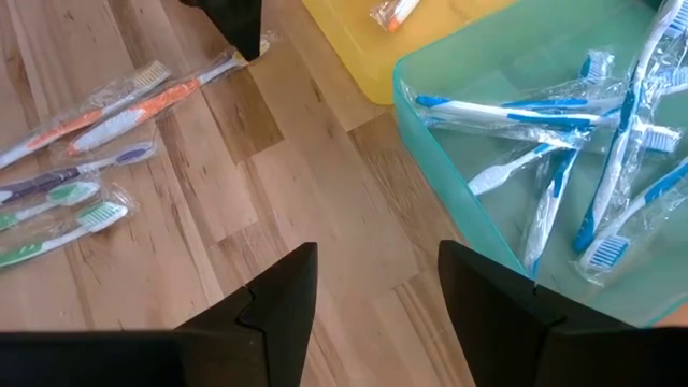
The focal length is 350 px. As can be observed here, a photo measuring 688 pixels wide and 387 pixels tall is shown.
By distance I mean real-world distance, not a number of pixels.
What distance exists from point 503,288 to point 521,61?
10.22 inches

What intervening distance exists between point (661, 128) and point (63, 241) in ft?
1.43

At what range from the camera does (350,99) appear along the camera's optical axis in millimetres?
279

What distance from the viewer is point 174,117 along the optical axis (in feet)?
0.93

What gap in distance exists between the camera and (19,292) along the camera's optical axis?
0.25m

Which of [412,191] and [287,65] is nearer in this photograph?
[412,191]

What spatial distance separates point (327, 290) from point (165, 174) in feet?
0.51

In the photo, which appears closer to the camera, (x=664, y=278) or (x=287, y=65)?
(x=664, y=278)

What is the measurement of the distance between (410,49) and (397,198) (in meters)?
0.13

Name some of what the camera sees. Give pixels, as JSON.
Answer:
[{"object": "teal tray", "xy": [452, 188]}]

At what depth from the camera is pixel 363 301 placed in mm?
232

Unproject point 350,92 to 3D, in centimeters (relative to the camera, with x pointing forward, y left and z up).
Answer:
(28.1, 0.0, 8.0)

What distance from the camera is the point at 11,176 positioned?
0.901 feet

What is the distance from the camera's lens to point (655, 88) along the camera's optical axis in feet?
0.76

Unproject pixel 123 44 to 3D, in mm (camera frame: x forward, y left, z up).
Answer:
(311, 206, 134)

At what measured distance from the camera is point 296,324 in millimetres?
78

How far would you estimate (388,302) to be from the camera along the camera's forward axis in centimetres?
23.1

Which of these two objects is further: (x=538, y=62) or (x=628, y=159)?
(x=538, y=62)
